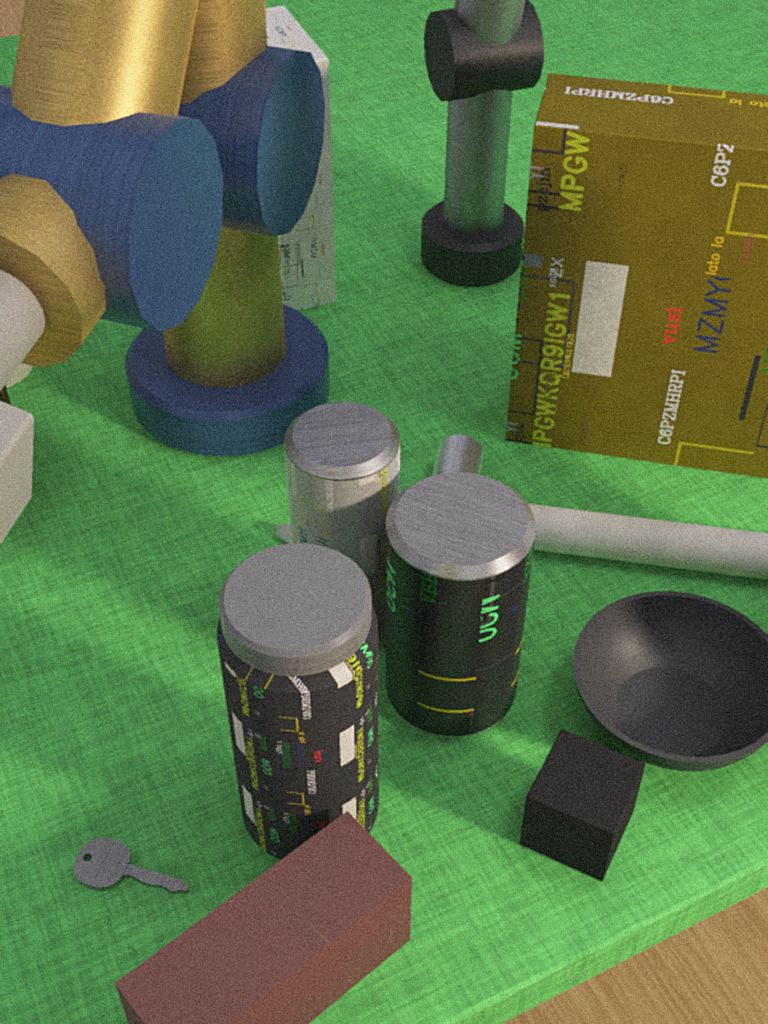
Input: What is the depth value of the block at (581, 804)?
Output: 54.2 cm.
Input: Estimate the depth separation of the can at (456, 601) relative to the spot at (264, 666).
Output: 7.3 cm.
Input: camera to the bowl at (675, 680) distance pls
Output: 63.6 cm.
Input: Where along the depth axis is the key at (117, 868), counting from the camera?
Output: 56.1 cm.
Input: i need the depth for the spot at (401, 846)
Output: 57.3 cm.
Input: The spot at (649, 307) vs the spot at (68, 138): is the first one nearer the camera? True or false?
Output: False.
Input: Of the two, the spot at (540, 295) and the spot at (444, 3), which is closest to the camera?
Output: The spot at (540, 295).
